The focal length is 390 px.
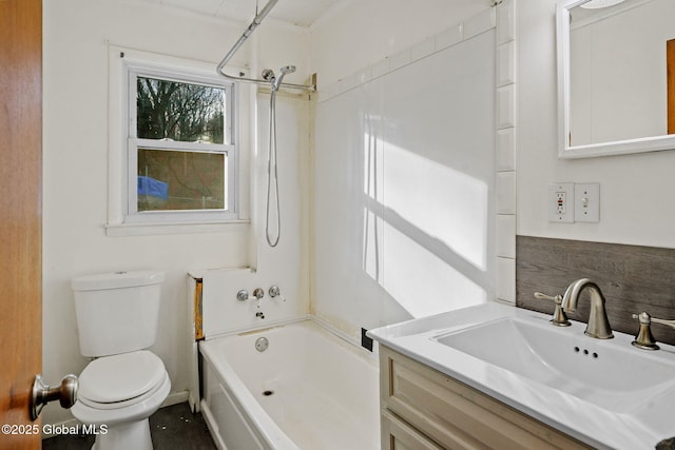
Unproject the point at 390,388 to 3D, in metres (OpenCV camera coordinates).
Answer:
(0.15, 0.47, 1.14)

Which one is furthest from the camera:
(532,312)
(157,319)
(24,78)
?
(157,319)

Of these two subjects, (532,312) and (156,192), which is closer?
(532,312)

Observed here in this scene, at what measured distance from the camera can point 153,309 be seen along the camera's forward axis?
2295mm

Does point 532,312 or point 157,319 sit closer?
point 532,312

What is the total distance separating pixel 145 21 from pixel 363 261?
1.96 m

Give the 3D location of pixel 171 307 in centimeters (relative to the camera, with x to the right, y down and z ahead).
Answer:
(-107, 53, 254)

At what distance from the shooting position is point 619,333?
43.9 inches

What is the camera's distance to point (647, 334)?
101 centimetres

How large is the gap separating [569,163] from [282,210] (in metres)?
1.88

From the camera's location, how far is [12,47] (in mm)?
530

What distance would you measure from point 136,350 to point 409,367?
5.92 ft

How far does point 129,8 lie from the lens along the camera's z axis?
235 centimetres

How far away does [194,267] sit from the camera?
2.59 meters

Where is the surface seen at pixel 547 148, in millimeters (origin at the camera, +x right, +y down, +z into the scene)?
(709, -260, 1327)

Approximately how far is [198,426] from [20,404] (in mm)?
1950

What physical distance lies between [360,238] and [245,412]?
109cm

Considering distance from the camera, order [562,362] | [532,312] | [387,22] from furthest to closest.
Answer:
[387,22], [532,312], [562,362]

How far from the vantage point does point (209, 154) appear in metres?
2.71

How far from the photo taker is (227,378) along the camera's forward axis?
1.91m

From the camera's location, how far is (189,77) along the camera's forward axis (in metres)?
2.60

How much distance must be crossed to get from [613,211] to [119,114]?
98.5 inches

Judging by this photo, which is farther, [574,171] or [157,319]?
[157,319]
